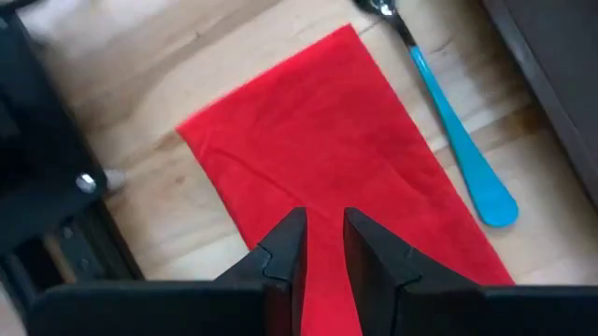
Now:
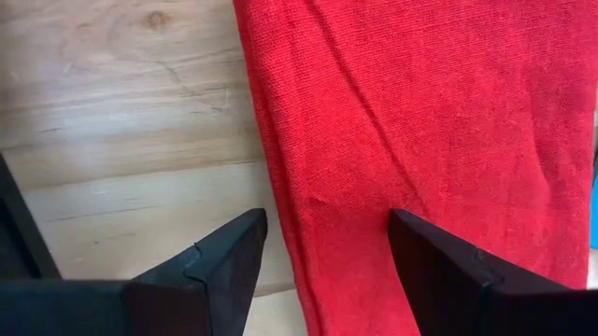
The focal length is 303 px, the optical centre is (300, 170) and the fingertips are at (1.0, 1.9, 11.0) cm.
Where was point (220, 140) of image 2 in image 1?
[217, 224]
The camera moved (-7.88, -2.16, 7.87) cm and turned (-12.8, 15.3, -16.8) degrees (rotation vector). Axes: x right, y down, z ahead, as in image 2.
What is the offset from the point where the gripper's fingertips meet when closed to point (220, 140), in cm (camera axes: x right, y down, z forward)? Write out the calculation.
Same point in image 1: (217, 224)
Lens distortion: small
With the camera's turn undone = (217, 224) rotated by (12.8, -15.3, 16.8) degrees = (119, 117)
Disparity in x = 119 - 220 = -101 px
Pixels from centre = 119 - 300 = -181 px
Depth = (focal length * move right - pixels from centre * move ahead) / disparity = (303 * (-7.88) - (-181) * 7.87) / (-101) = (-2387.64 - (-1424.47)) / (-101) = -963.17 / (-101) = 9.5 cm
Right of the camera = (x - centre x) * depth / focal length = (220 - 300) * 9.5 / 303 = -2.5 cm
Down from the camera = (y - centre y) * depth / focal length = (140 - 170) * 9.5 / 303 = -0.9 cm
From the fingertips = (right, down, depth) - fingertips = (-2.5, -0.9, 9.5) - (1.0, 1.9, 11.0) = (-3.5, -2.8, -1.5) cm
Would the fingertips close on that exact spot? no
